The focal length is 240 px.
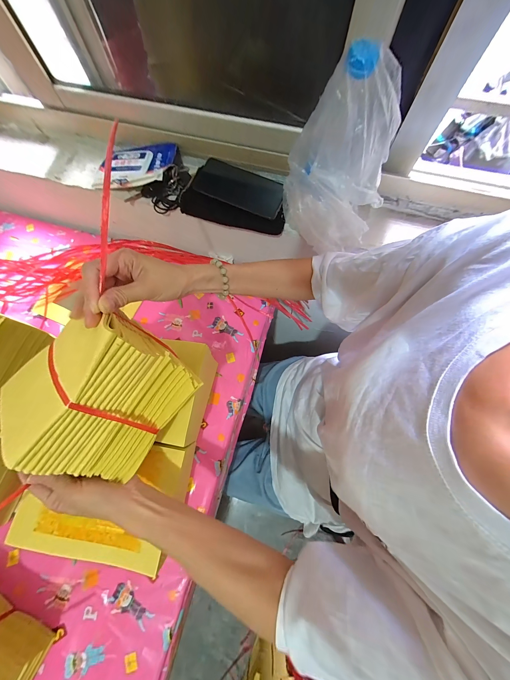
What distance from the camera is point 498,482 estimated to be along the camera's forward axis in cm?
14.3

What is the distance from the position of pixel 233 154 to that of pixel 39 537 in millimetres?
694

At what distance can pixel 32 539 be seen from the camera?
0.34 meters

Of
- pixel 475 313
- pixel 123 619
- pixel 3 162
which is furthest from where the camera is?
pixel 3 162

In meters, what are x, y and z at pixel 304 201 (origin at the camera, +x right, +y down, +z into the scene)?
(0.073, -0.204, 0.351)

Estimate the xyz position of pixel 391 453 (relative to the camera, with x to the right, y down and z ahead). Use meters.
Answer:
(0.119, 0.099, 0.208)

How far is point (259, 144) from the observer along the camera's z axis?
41.4 cm

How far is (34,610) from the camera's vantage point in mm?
381

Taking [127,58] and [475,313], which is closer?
[475,313]

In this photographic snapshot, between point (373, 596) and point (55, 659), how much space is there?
51.0cm

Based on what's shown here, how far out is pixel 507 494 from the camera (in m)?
0.14

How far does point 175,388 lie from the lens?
0.30m

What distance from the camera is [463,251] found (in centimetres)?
21.3

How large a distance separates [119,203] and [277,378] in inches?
21.57

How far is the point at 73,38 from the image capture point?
0.39 meters

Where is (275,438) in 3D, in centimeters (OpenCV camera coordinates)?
(5.1, 24.7, 60.0)

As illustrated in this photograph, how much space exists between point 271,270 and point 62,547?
50.1cm

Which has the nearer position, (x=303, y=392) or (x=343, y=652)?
(x=343, y=652)

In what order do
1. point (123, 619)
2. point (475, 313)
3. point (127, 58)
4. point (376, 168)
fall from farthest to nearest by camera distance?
point (127, 58) > point (123, 619) > point (376, 168) > point (475, 313)

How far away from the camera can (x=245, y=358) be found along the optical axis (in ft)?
1.68

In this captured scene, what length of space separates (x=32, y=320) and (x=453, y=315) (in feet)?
2.52

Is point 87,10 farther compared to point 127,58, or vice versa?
point 127,58

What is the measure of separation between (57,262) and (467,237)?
0.78m
